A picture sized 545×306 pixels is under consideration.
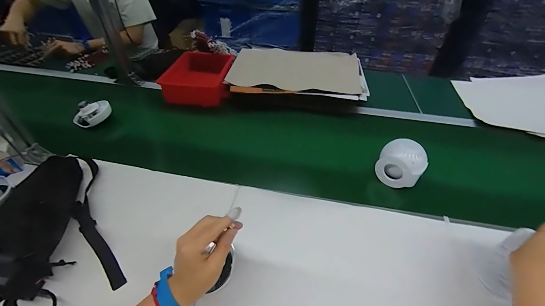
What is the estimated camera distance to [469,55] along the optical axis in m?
1.895

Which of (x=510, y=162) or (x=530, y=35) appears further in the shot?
(x=530, y=35)

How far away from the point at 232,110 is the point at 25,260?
25.03 inches

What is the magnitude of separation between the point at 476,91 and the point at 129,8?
1507mm

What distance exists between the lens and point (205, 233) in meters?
0.332

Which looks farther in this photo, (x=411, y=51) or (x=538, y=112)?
(x=411, y=51)

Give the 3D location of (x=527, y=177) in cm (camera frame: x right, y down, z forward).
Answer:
(73.5, 7.1, 72.9)

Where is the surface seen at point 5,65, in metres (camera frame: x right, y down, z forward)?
(-0.990, -0.326, 0.938)

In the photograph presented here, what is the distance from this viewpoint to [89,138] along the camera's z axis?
74.1 cm

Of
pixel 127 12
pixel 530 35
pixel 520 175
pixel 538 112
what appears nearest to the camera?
pixel 520 175

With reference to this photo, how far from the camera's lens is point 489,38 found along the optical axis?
1804mm

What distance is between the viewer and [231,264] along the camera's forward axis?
465 mm

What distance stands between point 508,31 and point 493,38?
0.083 meters

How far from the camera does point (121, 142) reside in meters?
0.784

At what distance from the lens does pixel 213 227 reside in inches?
13.16

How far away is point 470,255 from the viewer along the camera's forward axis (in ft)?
1.628

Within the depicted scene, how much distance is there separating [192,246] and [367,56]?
220.1 centimetres

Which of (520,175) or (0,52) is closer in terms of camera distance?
(520,175)

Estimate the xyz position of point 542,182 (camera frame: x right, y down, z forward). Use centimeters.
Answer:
(77.0, 8.3, 72.2)

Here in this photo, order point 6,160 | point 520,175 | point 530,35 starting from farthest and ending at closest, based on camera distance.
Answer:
point 530,35 > point 520,175 > point 6,160

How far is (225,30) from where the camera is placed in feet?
6.737

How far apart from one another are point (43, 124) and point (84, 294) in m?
0.487

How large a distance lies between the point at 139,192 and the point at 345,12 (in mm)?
1897
